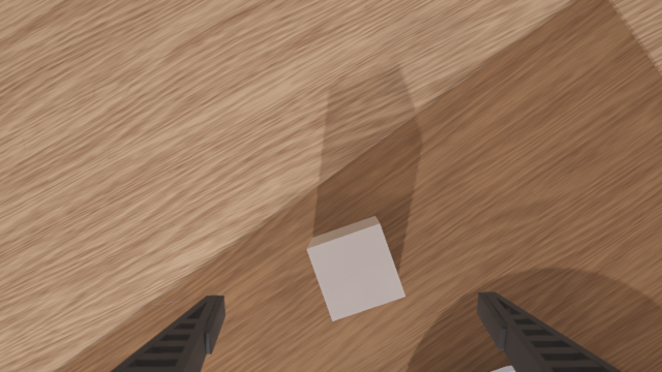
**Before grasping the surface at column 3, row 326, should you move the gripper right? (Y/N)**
N

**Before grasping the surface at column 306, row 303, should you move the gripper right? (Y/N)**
N

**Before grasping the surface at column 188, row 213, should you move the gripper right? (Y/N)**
N

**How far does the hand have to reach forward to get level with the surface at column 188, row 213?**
Still 12 centimetres.

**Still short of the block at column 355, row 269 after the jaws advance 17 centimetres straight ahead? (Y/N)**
N

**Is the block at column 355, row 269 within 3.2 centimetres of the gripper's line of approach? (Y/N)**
Y

